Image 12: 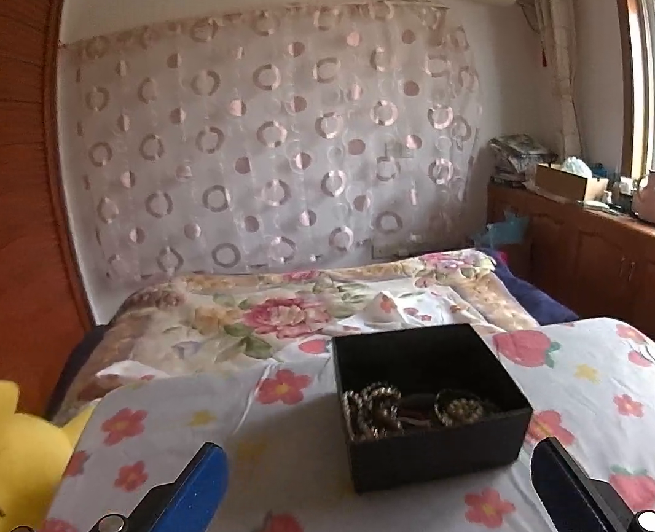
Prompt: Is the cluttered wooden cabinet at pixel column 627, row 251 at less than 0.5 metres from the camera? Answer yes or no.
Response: No.

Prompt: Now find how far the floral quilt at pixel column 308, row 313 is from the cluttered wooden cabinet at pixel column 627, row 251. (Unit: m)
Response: 1.26

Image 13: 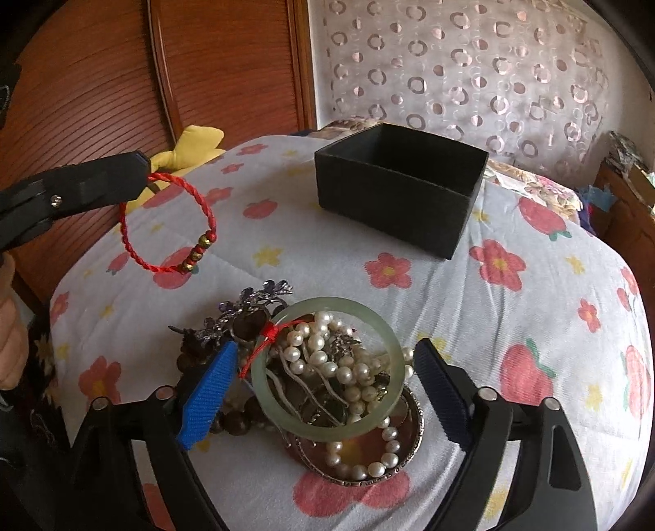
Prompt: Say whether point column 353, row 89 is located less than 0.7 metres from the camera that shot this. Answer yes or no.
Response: No.

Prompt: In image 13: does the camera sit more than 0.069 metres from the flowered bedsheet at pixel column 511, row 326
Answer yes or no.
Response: Yes.

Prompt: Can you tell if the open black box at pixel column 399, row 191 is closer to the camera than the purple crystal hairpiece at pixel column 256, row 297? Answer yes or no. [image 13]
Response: No.

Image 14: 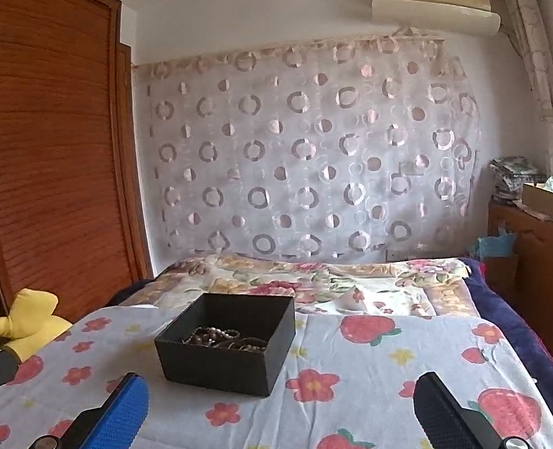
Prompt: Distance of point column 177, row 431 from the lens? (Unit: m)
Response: 0.25

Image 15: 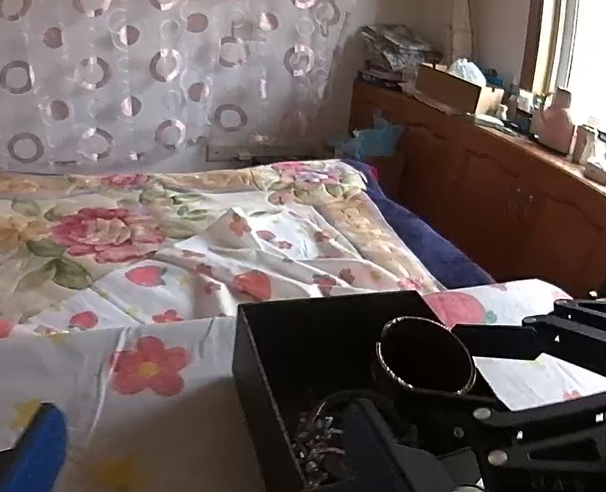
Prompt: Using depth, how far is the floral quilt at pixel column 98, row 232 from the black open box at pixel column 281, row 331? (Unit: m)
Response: 0.80

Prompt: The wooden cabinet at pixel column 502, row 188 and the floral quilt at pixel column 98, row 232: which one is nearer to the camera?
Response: floral quilt

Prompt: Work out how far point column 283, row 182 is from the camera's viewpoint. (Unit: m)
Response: 1.32

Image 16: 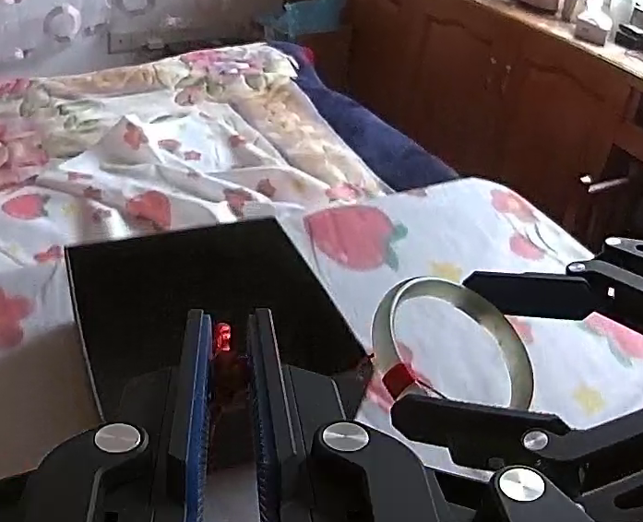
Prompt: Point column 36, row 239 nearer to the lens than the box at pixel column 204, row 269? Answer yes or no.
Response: No.

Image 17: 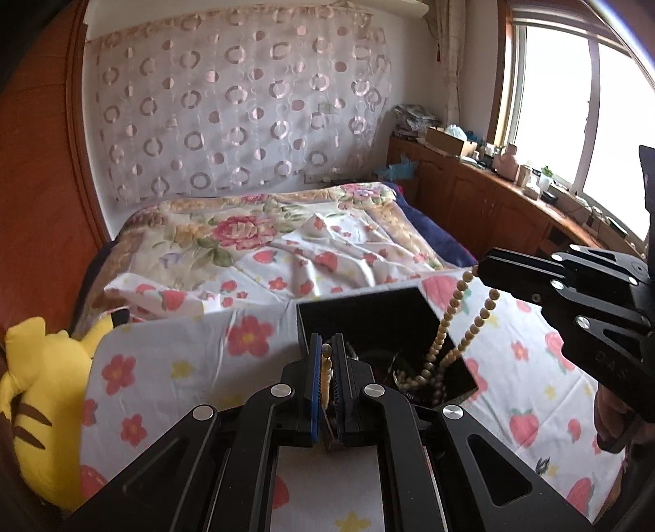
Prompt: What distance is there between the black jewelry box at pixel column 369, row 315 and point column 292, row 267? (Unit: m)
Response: 0.54

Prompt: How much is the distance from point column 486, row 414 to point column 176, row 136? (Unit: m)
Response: 2.03

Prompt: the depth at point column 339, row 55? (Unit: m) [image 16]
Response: 1.91

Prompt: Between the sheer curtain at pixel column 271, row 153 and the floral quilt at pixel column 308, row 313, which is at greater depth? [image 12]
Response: sheer curtain

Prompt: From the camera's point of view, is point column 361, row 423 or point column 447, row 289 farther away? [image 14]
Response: point column 447, row 289

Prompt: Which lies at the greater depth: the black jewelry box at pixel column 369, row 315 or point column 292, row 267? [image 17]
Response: point column 292, row 267

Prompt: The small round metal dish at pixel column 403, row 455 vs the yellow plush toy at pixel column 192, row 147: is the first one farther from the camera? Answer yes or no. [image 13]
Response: No.

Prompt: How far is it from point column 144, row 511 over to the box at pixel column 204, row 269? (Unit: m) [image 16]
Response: 0.26

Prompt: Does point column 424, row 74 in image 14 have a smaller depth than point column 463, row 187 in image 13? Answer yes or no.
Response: No.

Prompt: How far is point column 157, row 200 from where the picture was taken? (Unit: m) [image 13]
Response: 0.29

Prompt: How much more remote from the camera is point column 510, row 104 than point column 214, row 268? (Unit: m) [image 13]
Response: 0.91

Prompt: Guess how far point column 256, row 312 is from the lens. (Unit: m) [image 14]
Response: 0.41

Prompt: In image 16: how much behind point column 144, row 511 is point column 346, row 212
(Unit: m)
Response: 0.38

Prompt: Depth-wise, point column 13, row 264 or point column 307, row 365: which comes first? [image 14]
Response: point column 307, row 365

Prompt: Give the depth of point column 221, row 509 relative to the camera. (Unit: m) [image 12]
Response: 0.22

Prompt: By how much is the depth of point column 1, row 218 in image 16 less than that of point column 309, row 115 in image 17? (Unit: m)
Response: 0.83

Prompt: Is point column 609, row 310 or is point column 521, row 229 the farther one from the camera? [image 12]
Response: point column 521, row 229

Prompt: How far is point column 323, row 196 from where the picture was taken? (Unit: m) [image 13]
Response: 0.21

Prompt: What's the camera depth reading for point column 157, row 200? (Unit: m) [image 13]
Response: 0.29

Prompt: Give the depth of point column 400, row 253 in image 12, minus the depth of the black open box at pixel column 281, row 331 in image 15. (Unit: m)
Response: 1.94

